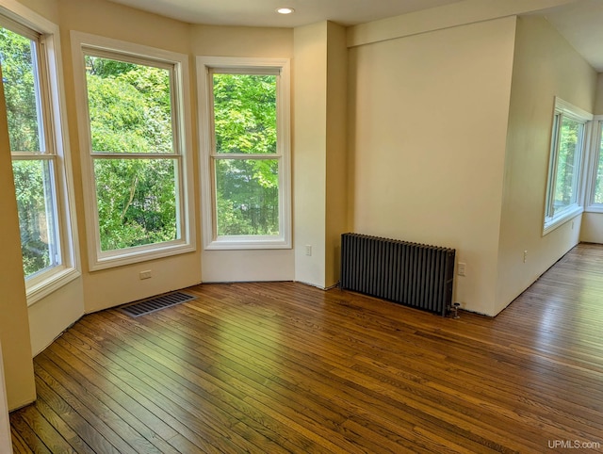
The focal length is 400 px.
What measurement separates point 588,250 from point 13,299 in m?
7.14

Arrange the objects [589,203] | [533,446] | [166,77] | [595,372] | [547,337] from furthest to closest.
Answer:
[589,203], [166,77], [547,337], [595,372], [533,446]

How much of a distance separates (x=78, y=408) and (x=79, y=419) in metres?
0.12

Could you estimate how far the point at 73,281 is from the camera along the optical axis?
132 inches

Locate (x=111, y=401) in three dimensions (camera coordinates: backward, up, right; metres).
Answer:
(-2.32, -1.00, -1.09)

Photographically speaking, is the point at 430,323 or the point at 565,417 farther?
the point at 430,323

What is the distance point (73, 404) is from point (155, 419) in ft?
1.72

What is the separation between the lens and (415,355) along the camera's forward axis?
2.87m

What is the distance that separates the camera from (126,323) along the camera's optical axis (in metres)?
3.42

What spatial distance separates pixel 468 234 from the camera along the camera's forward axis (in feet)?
11.8

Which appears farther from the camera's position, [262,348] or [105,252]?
[105,252]

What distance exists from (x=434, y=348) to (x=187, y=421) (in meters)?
1.80

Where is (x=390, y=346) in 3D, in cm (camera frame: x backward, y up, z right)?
(-302, -89, 66)

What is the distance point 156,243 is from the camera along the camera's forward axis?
4.09 meters

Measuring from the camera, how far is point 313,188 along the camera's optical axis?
4.20 meters

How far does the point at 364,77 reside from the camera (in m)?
4.10

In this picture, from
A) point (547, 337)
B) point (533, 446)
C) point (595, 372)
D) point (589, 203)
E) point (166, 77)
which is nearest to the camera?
point (533, 446)

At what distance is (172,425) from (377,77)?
136 inches

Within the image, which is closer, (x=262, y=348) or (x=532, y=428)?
(x=532, y=428)

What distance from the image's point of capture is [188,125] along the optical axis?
408 cm

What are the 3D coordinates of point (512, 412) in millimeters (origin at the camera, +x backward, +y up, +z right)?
(-2223, -1017, 1157)

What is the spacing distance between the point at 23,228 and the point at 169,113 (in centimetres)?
174

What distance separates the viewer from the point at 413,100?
149 inches
